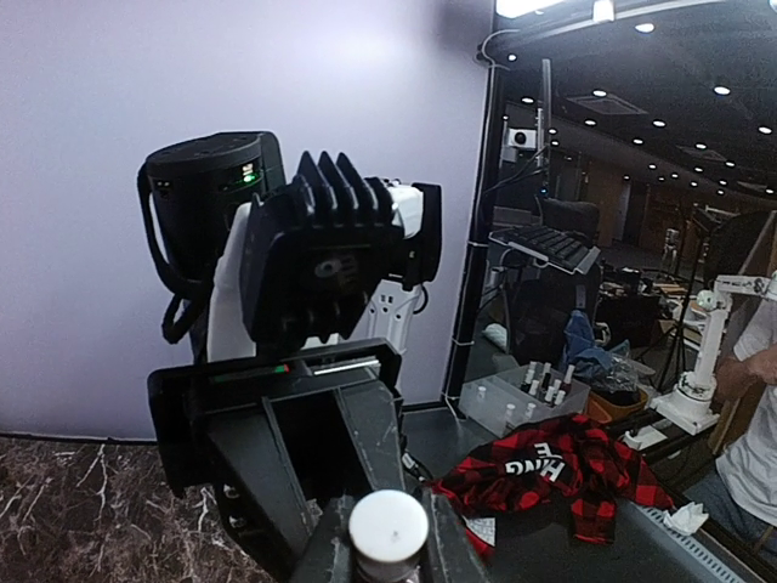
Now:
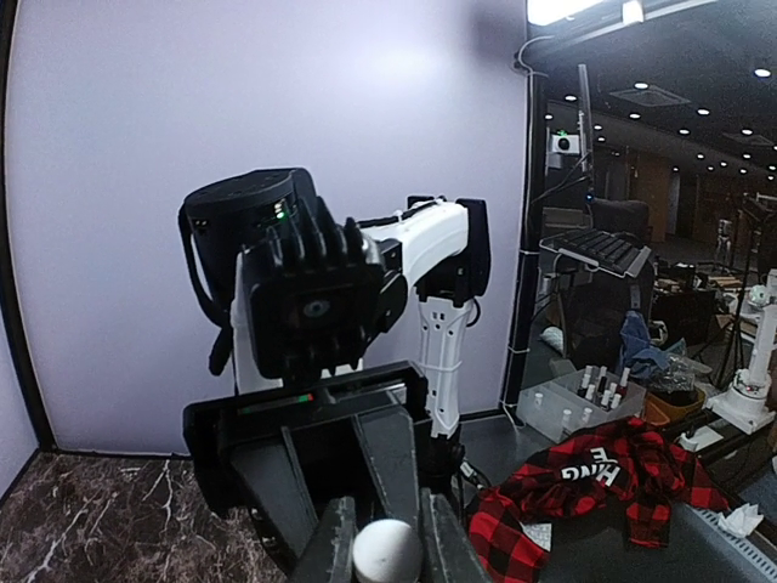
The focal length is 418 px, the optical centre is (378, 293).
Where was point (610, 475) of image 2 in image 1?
[554, 471]
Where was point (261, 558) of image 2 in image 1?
[198, 548]
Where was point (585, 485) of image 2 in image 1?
[529, 480]
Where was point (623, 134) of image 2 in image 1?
[577, 139]
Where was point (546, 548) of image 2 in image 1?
[491, 543]
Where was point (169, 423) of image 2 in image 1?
[110, 404]
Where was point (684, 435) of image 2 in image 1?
[628, 433]
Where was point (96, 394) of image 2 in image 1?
[31, 373]
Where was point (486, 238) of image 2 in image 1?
[438, 224]
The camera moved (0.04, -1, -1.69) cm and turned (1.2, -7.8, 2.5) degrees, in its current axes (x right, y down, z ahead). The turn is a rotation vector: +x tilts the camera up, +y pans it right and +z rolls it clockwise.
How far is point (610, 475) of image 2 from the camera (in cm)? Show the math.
Match in image 1: (554, 471)
Lens distortion: too large to triangulate
Depth ≈ 55.6 cm
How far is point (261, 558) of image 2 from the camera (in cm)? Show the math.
Match in image 1: (198, 548)
Lens distortion: too large to triangulate
Depth ≈ 47.9 cm
